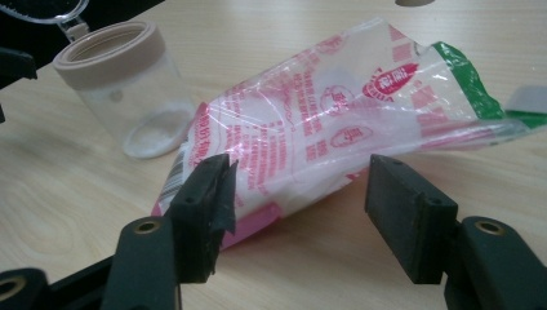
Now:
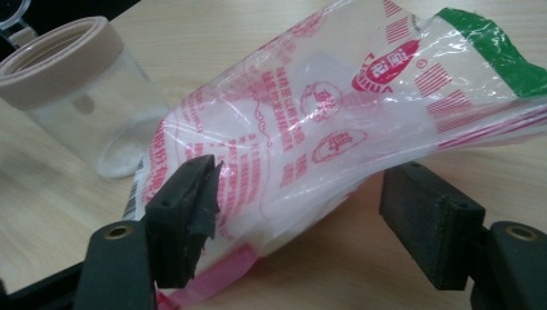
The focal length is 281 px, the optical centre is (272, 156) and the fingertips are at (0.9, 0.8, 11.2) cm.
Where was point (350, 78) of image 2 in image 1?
[361, 85]
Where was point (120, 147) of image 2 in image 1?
[146, 133]
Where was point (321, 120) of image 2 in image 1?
[336, 116]
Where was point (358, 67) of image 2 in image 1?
[368, 77]
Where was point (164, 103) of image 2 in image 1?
[189, 97]
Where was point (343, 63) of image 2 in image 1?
[357, 74]
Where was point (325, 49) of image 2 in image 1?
[343, 62]
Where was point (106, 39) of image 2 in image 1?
[156, 40]
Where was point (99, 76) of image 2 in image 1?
[147, 69]
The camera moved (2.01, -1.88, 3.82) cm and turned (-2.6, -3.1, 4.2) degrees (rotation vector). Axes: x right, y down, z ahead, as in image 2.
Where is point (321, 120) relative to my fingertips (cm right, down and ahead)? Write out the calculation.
Same point in image 1: (336, 116)
Lens distortion: small
Corrected for the turn = (336, 116) rotated by (2.6, 3.1, -4.2) degrees = (349, 97)
Disparity in x = 349 − 321 = 28 px
Pixels from centre = 349 − 272 = 77 px
Depth = (focal length × move right − pixels from centre × move ahead) ÷ disparity = (281 × 2.01 − 77 × 3.82) ÷ 28 = (564.81 − 294.14) ÷ 28 = 270.67 ÷ 28 = 9.7 cm
Right of the camera = (x − centre x) × depth ÷ focal length = (321 − 272) × 9.7 ÷ 281 = 1.7 cm
Down from the camera = (y − centre y) × depth ÷ focal length = (120 − 156) × 9.7 ÷ 281 = -1.2 cm
From the fingertips = (right, down, depth) − fingertips = (1.7, -1.2, 9.7) − (0.9, 0.8, 11.2) = (0.8, -2.0, -1.5) cm
If I closed now, would that point be between the fingertips? no
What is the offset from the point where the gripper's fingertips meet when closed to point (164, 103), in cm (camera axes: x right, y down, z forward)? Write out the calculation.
Same point in image 1: (189, 97)
Lens distortion: small
Corrected for the turn = (189, 97) rotated by (2.6, 3.1, -4.2) degrees = (200, 90)
Disparity in x = 200 − 164 = 36 px
Pixels from centre = 200 − 272 = -72 px
Depth = (focal length × move right − pixels from centre × move ahead) ÷ disparity = (281 × 2.01 − (-72) × 3.82) ÷ 36 = (564.81 − (-275.04)) ÷ 36 = 839.85 ÷ 36 = 23.3 cm
Right of the camera = (x − centre x) × depth ÷ focal length = (164 − 272) × 23.3 ÷ 281 = -9.0 cm
Down from the camera = (y − centre y) × depth ÷ focal length = (103 − 156) × 23.3 ÷ 281 = -4.4 cm
From the fingertips = (right, down, depth) − fingertips = (-9.0, -4.4, 23.3) − (0.9, 0.8, 11.2) = (-9.9, -5.2, 12.1) cm
If I closed now, would that point be between the fingertips? no
